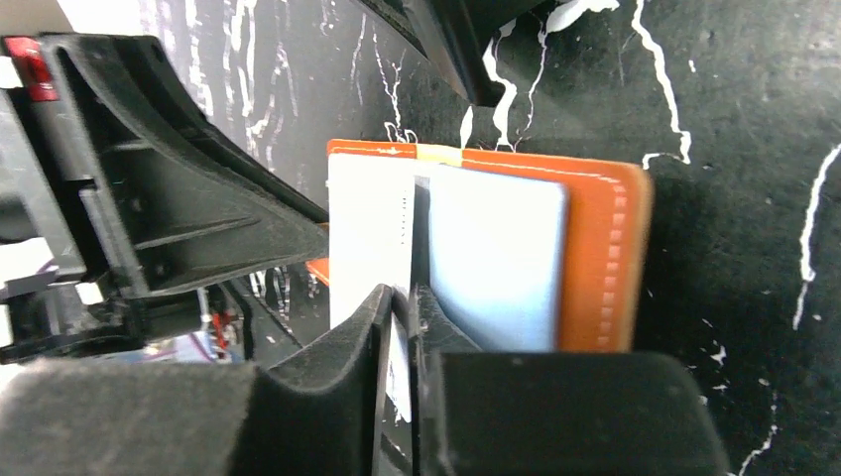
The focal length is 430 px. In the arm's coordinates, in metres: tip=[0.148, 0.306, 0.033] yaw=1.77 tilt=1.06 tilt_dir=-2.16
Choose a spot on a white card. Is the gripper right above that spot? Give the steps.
White card: pixel (368, 228)
Where the gripper would land: (398, 293)
Gap right in the picture ≈ -0.018 m
Gap up in the picture ≈ 0.020 m
Picture right, in the arm's axes = (cos(yaw), sin(yaw)) = (cos(1.77), sin(1.77)) = (-0.198, 0.980)
Picture up, in the arm's axes = (-sin(yaw), cos(yaw)) = (-0.980, -0.198)
Move = gap right × picture right + gap up × picture up = -0.018 × (-0.198, 0.980) + 0.020 × (-0.980, -0.198) = (-0.016, -0.022) m
Target = tip + move = (0.148, 0.306) + (-0.016, -0.022) = (0.132, 0.284) m
Length of the move = √((-0.016)² + (-0.022)²) = 0.027 m
Lined up (within 0.02 m)? 0.027 ≥ 0.02, so no
